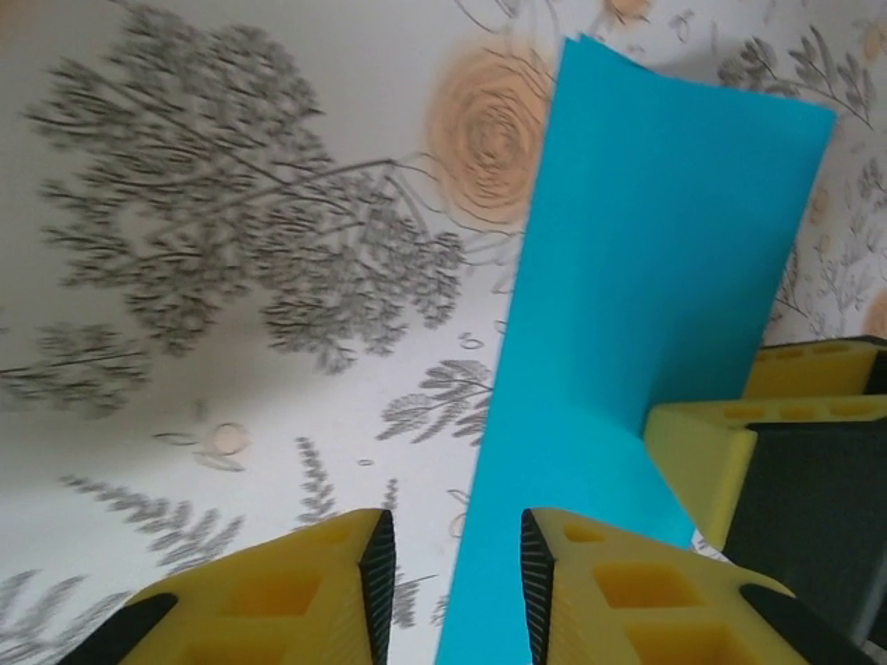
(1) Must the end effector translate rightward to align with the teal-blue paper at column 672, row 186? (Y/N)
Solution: Y.
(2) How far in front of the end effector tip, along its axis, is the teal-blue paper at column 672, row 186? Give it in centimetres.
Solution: 8
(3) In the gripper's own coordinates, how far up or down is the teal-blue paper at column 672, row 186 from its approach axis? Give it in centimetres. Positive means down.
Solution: -4
